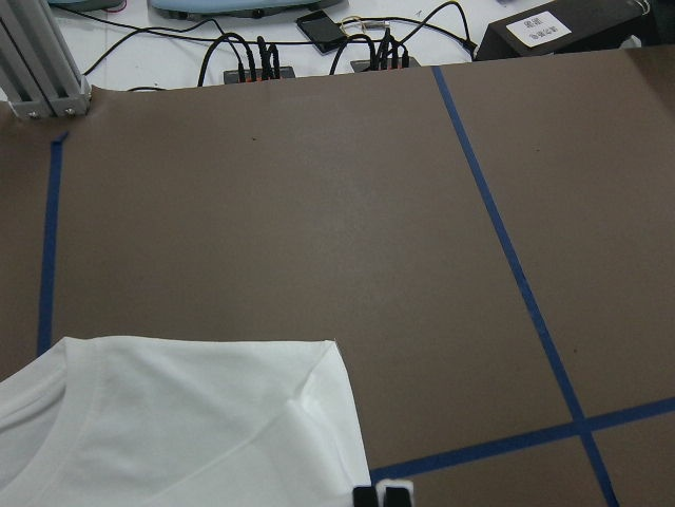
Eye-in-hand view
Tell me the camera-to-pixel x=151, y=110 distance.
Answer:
494 mm
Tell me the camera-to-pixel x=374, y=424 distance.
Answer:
366 mm
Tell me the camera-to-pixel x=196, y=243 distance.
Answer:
426 mm
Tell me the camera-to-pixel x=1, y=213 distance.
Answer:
425 mm
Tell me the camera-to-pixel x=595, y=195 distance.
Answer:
487 mm
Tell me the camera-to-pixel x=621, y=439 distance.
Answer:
374 mm
